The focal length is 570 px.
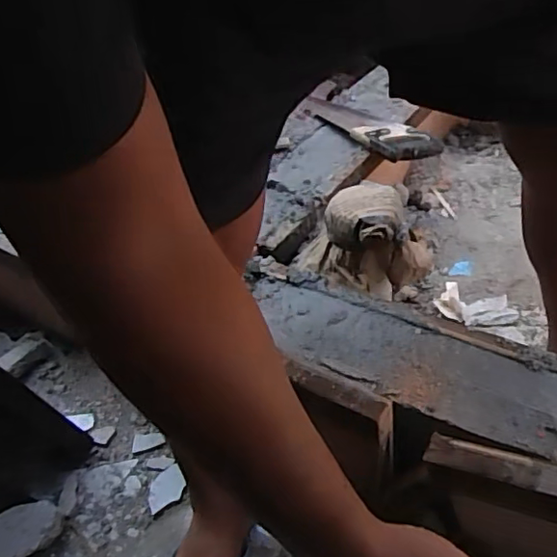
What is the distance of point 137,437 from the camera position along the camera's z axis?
2.950ft

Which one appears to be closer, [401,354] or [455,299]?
[401,354]

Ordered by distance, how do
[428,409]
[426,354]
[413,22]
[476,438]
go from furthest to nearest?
[426,354]
[428,409]
[476,438]
[413,22]

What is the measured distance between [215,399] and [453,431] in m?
0.412

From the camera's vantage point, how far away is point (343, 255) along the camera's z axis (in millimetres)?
866

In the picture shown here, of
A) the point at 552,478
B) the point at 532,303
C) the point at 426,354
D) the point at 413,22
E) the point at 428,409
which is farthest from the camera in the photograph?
the point at 532,303

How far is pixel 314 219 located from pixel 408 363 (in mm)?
382

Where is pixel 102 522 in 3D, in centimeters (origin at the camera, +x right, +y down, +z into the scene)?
(-24.8, 34.7, 79.1)

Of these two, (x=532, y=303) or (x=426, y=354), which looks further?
(x=532, y=303)

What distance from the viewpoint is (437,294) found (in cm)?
109.9

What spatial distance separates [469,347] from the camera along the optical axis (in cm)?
70.8

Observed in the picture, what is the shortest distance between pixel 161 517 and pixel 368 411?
1.216 feet

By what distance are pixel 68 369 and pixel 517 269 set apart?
854 millimetres

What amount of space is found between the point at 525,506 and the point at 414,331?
0.288 m

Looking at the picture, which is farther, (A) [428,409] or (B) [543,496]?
(A) [428,409]

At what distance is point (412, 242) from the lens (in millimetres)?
885

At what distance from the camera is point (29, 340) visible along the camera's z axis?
1.130 meters

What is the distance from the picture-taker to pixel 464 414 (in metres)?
0.633

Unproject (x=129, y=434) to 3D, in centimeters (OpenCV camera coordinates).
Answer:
(-23.9, 25.3, 91.4)

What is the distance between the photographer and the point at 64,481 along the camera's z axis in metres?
0.856

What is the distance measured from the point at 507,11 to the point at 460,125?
1.203 metres

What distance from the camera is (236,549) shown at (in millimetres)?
680

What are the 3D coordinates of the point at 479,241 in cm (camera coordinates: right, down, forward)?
(41.0, -7.2, 115.4)
